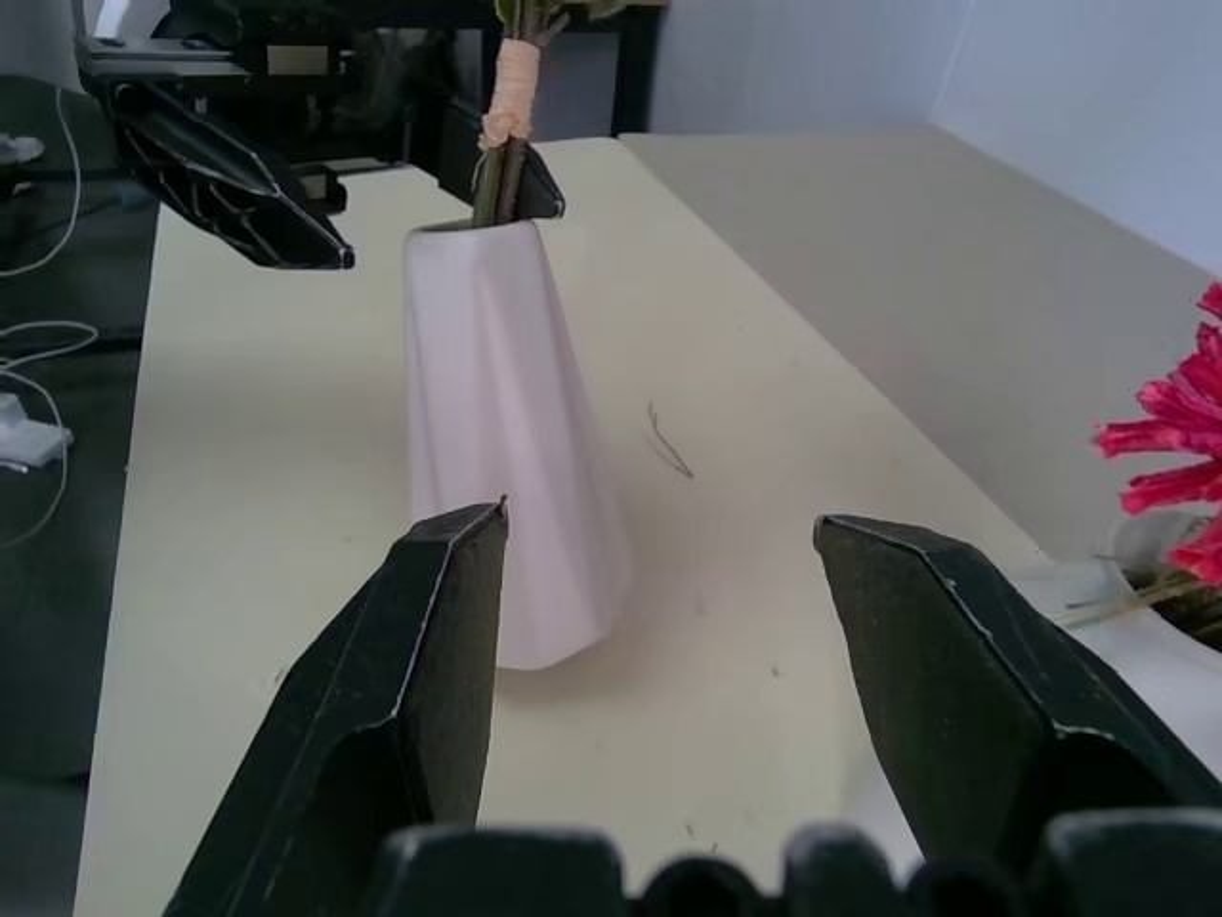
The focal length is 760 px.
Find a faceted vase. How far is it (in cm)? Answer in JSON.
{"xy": [506, 461], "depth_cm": 21.8}
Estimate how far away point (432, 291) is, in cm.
19.8
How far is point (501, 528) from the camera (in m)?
0.099
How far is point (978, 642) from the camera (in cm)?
6.6
